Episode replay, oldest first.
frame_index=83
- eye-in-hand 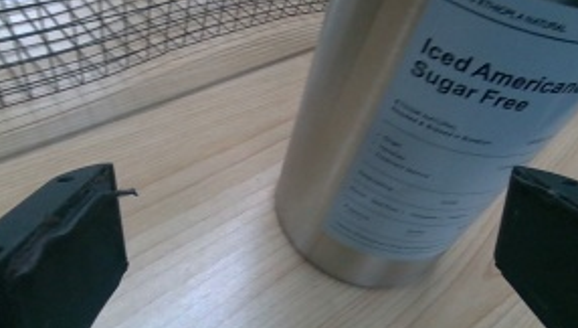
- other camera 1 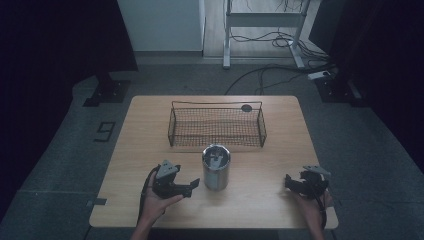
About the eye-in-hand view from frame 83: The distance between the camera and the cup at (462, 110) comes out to five inches.
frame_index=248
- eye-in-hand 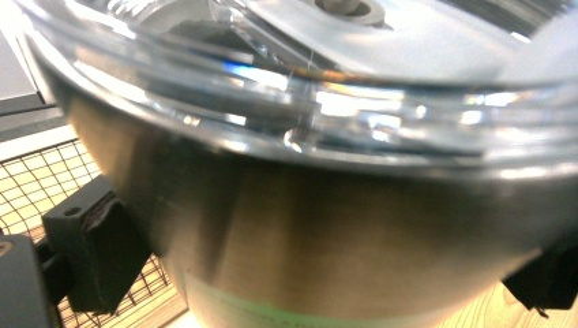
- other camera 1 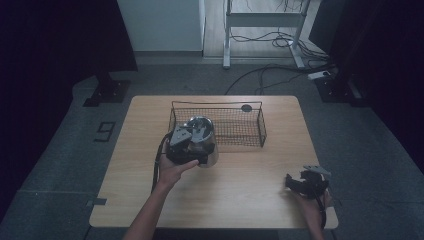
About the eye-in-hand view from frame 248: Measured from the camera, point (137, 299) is ten inches away.
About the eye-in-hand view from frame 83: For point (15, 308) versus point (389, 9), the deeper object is point (389, 9).
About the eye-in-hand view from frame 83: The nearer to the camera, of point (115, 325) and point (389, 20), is point (389, 20).
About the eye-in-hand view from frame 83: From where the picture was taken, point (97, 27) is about eleven inches away.
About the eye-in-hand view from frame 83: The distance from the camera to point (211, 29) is twelve inches.
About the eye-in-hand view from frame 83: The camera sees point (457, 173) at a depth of five inches.
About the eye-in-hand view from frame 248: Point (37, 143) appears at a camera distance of fifteen inches.
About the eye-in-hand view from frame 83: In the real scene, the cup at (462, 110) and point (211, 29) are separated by nine inches, point to point.
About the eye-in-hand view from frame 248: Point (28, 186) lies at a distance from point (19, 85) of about sixty inches.
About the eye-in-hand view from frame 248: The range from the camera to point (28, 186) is thirteen inches.
